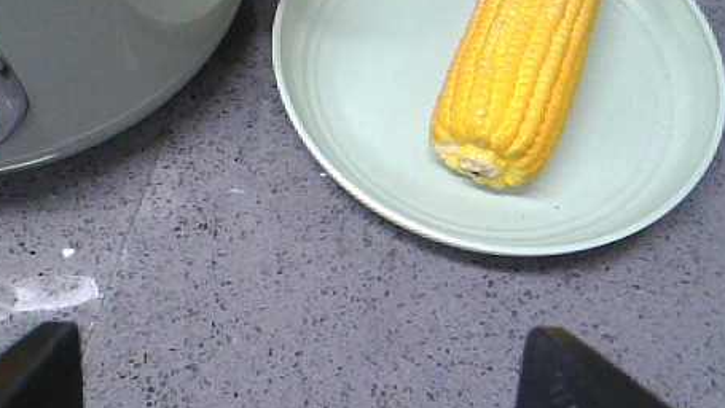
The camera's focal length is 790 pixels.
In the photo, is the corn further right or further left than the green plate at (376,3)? right
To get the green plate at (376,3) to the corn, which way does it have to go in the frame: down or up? down
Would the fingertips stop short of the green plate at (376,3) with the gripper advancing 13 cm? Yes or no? yes
